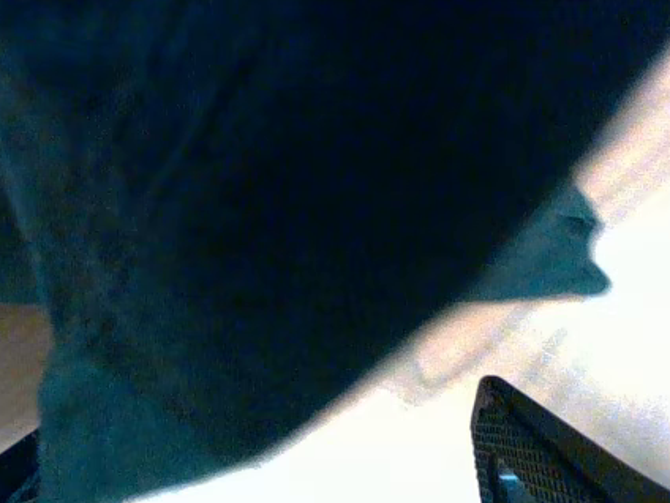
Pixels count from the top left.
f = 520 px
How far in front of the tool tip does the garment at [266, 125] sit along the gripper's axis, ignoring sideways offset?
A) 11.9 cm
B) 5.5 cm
A) 11.9 cm
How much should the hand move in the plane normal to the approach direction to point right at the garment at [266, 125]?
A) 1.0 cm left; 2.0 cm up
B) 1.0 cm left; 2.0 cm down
A) 1.0 cm left; 2.0 cm up
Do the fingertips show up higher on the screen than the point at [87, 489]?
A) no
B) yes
B) yes
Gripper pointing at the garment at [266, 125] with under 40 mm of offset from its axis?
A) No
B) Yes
B) Yes
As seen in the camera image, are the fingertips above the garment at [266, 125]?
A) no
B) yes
A) no
